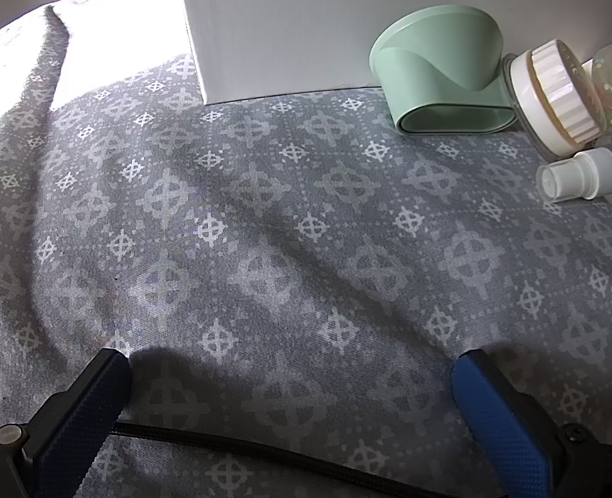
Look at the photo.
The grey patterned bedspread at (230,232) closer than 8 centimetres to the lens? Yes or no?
no
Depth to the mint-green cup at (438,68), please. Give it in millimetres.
166 millimetres
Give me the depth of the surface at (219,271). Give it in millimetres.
136 millimetres
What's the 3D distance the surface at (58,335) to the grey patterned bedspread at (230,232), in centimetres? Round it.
8 centimetres
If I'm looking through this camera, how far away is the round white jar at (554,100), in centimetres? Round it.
15 centimetres
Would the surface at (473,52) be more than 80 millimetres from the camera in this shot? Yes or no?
yes
